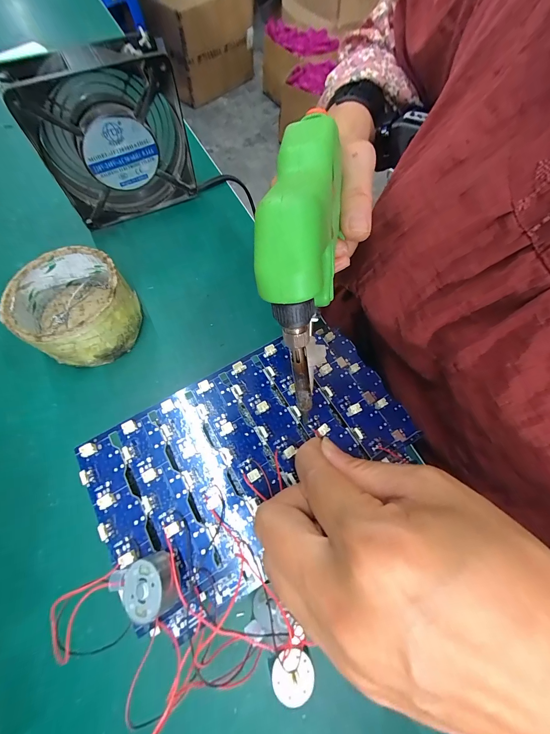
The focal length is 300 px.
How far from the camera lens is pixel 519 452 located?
0.521 ft

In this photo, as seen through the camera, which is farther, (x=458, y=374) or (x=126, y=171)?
(x=126, y=171)

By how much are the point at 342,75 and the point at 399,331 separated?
24.9 centimetres

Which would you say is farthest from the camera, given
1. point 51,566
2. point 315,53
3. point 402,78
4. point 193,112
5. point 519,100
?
point 193,112

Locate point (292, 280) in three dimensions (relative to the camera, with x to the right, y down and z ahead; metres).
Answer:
(0.007, -0.036, 0.119)

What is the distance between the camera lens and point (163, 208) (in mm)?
303

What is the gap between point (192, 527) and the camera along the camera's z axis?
0.527 feet

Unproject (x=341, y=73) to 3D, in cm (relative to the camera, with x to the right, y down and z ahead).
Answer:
(6.1, -27.4, 26.0)

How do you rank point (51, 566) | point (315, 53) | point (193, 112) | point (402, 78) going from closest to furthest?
point (51, 566), point (402, 78), point (315, 53), point (193, 112)

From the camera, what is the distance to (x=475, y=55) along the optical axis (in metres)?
0.159

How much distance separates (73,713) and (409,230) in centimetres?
33.6

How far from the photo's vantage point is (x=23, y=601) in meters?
0.182

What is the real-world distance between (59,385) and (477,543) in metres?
0.269

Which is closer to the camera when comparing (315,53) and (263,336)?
(263,336)

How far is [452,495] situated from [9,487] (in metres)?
0.264

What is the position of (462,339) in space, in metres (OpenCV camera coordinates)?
(0.109, -0.017, 0.178)

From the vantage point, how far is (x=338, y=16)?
1.420 metres

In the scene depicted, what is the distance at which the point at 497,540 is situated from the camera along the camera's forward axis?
0.101m

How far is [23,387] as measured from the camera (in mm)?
225

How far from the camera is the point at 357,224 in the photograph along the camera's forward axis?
171 mm

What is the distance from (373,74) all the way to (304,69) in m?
1.522

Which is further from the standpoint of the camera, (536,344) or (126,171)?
(126,171)

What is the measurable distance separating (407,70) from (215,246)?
230mm
